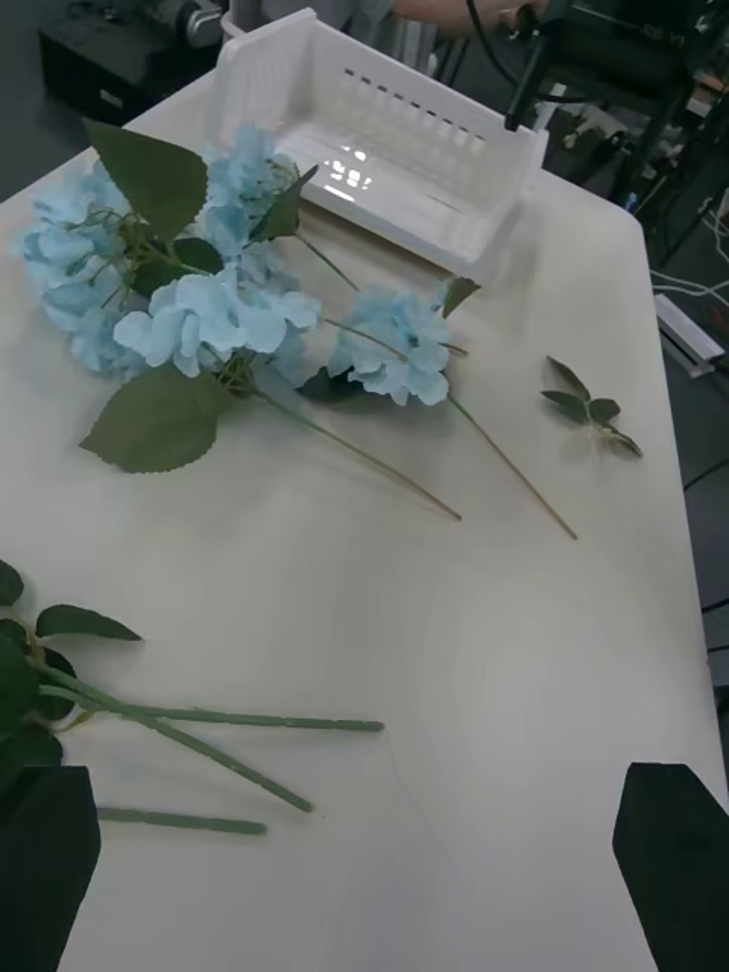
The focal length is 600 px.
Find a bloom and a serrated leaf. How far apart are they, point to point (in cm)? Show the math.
Bloom: pixel (409, 325), depth ≈ 48.7 cm
Serrated leaf: pixel (155, 419), depth ≈ 41.4 cm
Offset across the image ≈ 20.1 cm
Depth offset = 48.7 - 41.4 = 7.3 cm
Total distance = √(offset across the image² + depth offset²) = √(20.1² + 7.3²) = 21.4 cm
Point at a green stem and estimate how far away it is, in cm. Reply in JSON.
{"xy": [99, 700], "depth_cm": 31.0}
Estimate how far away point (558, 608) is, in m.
0.471
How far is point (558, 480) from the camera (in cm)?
56.1
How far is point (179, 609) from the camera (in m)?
0.373
